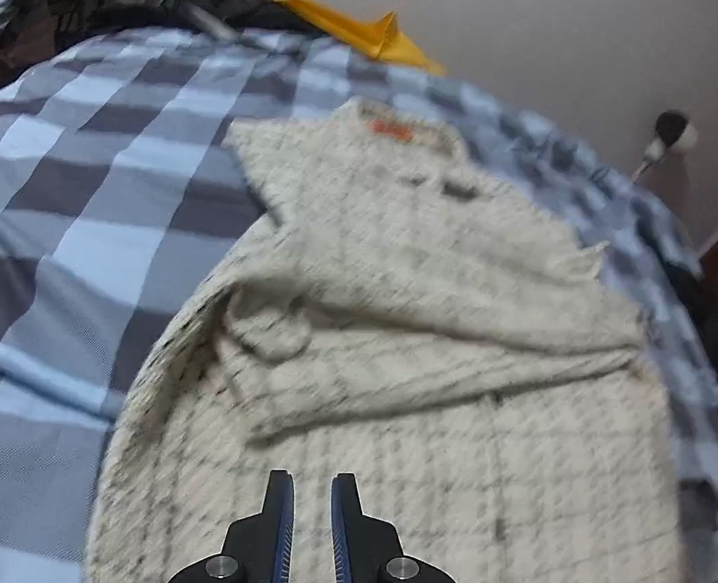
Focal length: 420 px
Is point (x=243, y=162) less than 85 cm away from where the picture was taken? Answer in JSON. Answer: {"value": true}
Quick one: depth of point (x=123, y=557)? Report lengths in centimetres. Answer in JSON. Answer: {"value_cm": 13.6}
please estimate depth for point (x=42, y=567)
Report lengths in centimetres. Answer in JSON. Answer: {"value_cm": 12.6}
